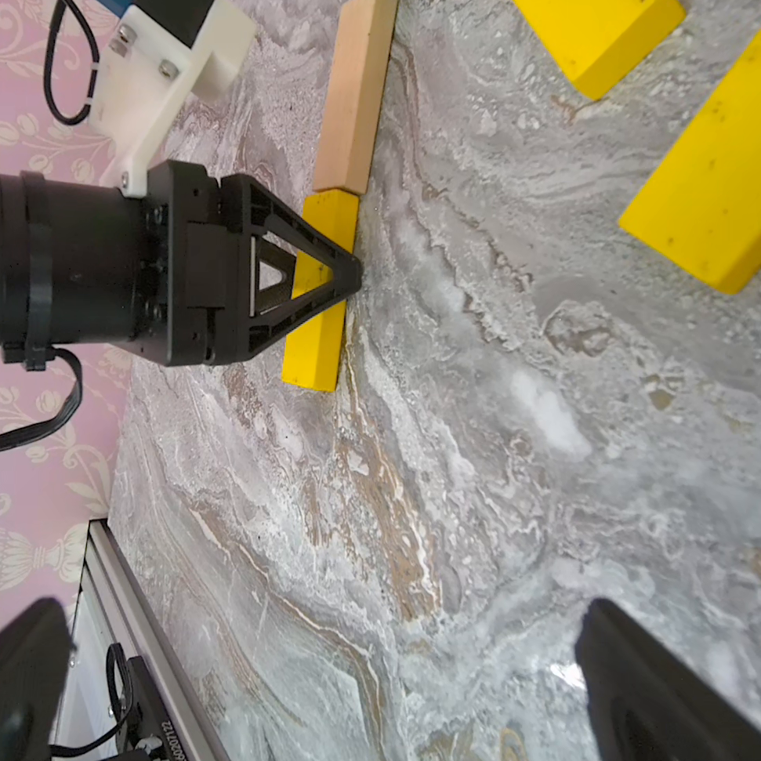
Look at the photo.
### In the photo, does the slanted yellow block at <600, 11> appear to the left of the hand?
No

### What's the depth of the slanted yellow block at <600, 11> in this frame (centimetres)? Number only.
15.5

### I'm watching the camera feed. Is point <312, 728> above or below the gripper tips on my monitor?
Below

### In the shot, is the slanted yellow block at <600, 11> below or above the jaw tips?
Above

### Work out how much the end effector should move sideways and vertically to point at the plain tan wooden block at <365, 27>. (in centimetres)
right 2.1 / up 9.6

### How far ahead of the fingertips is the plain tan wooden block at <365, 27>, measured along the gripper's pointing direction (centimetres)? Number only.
22.0

